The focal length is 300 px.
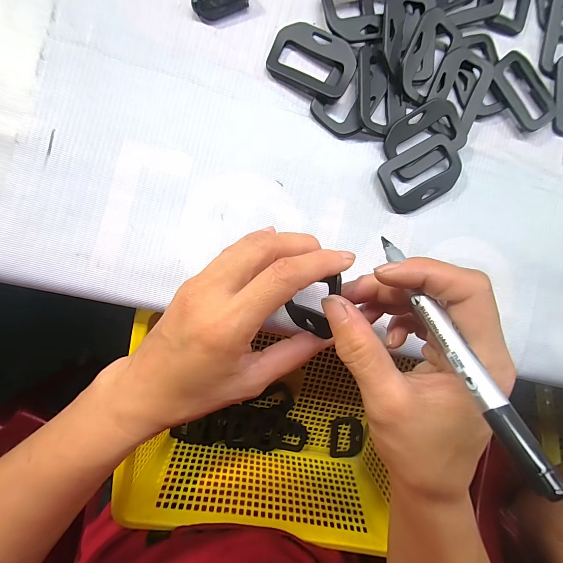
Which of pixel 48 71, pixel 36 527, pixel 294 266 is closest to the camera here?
pixel 294 266

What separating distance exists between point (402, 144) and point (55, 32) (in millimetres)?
250

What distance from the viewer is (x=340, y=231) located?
0.221 metres

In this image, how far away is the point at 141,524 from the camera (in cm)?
28.6

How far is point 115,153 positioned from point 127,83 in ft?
0.161

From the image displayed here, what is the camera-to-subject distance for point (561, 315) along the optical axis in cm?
24.1

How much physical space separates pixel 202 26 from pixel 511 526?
0.742 metres

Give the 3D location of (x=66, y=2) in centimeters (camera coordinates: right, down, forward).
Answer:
(-14.4, -18.7, 19.8)

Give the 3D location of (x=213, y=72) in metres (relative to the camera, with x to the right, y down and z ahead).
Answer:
(-0.048, -0.147, 0.209)

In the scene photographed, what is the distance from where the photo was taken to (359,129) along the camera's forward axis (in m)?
0.219

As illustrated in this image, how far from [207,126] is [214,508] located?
1.183 feet

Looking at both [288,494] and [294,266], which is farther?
[288,494]

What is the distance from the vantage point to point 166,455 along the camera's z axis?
1.136ft

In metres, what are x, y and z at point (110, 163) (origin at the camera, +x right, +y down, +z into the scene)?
(-0.116, -0.080, 0.202)

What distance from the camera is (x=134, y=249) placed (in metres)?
0.203

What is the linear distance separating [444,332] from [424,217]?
0.131 meters

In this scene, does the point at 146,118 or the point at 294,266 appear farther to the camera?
the point at 146,118

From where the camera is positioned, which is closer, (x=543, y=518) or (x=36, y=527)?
(x=36, y=527)

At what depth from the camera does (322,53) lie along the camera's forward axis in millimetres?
213

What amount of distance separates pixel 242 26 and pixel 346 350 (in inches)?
9.23

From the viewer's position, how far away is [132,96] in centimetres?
20.3

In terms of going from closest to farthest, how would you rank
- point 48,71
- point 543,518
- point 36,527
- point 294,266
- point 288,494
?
1. point 294,266
2. point 36,527
3. point 48,71
4. point 288,494
5. point 543,518

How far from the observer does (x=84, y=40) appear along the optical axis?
0.655 feet
